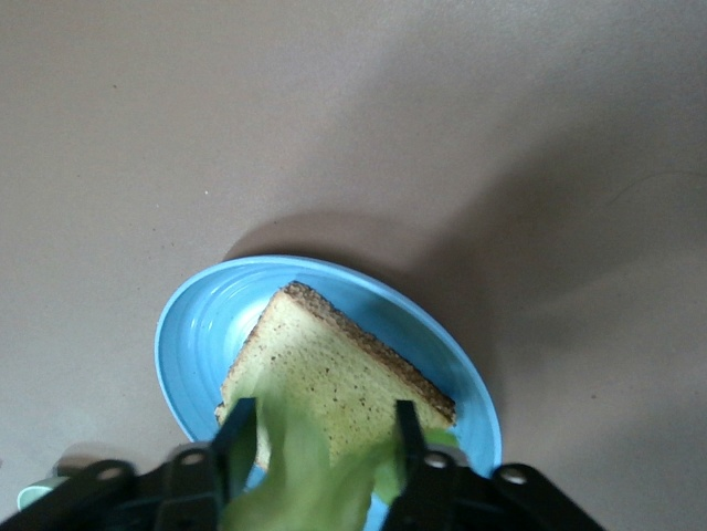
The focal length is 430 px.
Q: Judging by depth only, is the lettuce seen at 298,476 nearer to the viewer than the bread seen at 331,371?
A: Yes
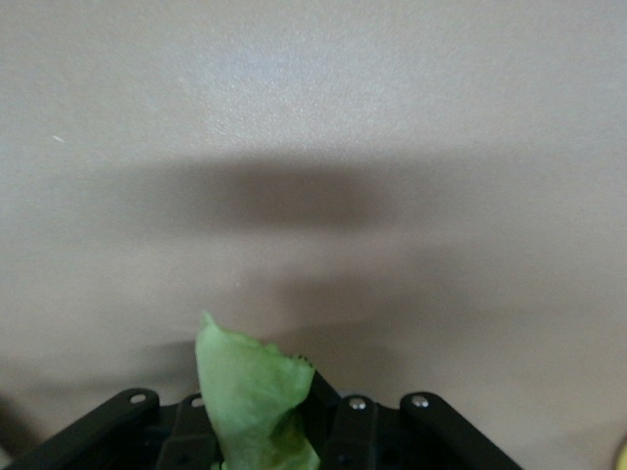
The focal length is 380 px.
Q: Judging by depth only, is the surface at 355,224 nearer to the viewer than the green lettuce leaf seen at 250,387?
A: No
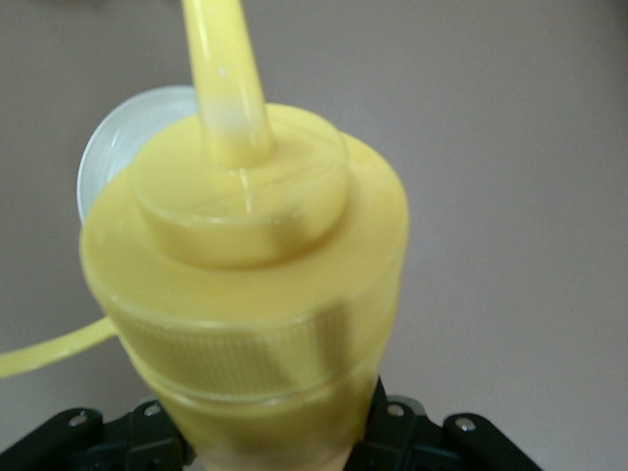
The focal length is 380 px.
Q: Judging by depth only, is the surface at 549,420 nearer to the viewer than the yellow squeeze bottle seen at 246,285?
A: No
